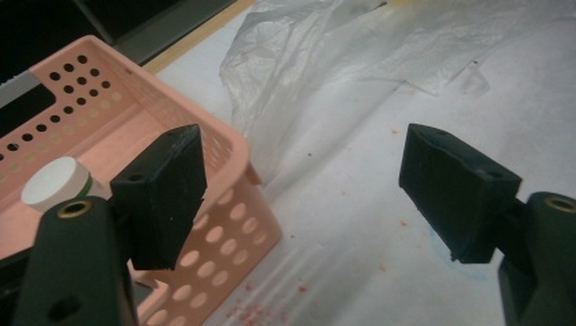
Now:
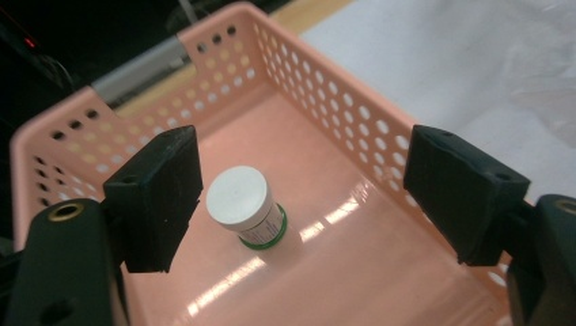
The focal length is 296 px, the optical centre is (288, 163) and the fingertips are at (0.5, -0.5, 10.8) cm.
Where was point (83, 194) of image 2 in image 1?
out of view
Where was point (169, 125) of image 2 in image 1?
[37, 150]
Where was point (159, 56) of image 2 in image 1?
[10, 87]
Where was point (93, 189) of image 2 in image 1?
out of view
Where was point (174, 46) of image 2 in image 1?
[24, 77]
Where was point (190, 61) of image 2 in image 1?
[47, 89]
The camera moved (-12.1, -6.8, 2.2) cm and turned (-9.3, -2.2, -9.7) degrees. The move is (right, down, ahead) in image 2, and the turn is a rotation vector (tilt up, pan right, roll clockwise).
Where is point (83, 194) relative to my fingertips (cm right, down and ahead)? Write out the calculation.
Match in image 1: out of view, so can't triangulate
Estimated depth ≈ 24.4 cm
Right of the camera ≈ -17.1 cm
Down from the camera ≈ 2.6 cm
From the fingertips = (right, down, depth) - fingertips = (-17.1, 2.6, 24.4) - (0.5, -0.5, 10.8) = (-17.6, 3.1, 13.6) cm
If I closed now, would that point be between the fingertips? no
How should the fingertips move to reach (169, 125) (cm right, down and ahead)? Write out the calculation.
Match in image 1: (37, 150)
Lens distortion: small
With the camera's turn undone = (37, 150) rotated by (9.3, 2.2, 9.7) degrees = (58, 61)
Shift in x = 58 - 169 = -111 px
Pixels from centre = 58 - 288 = -230 px
Depth = (focal length * move right - pixels from centre * move ahead) / shift = (296 * (-12.1) - (-230) * 2.2) / (-111) = (-3581.6 - (-506)) / (-111) = -3075.6 / (-111) = 27.7 cm
Right of the camera = (x - centre x) * depth / focal length = (169 - 288) * 27.7 / 296 = -11.1 cm
Down from the camera = (y - centre y) * depth / focal length = (125 - 163) * 27.7 / 296 = -3.6 cm
From the fingertips = (right, down, depth) - fingertips = (-11.1, -3.6, 27.7) - (0.5, -0.5, 10.8) = (-11.6, -3.1, 16.9) cm
If I closed now, would that point be between the fingertips? no
